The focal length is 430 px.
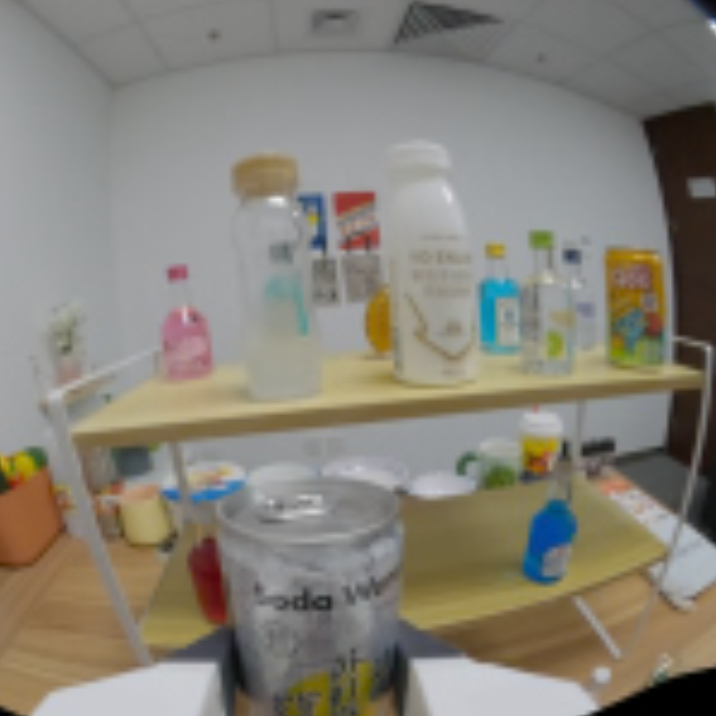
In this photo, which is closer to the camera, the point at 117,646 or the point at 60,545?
the point at 117,646

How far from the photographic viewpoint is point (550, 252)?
259mm

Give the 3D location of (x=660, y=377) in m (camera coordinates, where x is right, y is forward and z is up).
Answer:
(0.225, 0.248, -0.003)

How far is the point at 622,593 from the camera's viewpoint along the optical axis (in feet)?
1.397

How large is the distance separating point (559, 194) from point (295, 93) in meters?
1.555

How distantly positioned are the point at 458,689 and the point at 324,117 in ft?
7.430

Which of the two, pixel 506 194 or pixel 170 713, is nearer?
pixel 170 713

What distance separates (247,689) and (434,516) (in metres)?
0.347

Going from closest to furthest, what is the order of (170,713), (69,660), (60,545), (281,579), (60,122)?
(170,713), (281,579), (69,660), (60,545), (60,122)

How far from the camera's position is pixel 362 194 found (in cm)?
197.8

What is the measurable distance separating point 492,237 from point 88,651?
2295 mm

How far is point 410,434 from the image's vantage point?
2.199 meters

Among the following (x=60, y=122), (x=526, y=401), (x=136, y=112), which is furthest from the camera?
(x=136, y=112)

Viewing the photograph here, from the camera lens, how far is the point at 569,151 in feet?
6.929

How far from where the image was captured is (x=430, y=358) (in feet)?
0.781

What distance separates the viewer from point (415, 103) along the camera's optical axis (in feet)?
6.407

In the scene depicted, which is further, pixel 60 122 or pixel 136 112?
pixel 136 112

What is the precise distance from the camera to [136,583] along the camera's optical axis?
19.72 inches

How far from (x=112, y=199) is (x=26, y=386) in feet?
3.942

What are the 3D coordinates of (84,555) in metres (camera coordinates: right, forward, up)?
(-0.478, 0.562, -0.336)

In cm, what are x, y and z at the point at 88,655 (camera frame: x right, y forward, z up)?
(-32.6, 33.8, -36.1)

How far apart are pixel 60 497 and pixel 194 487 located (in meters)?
0.291

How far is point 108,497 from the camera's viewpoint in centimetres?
60.5
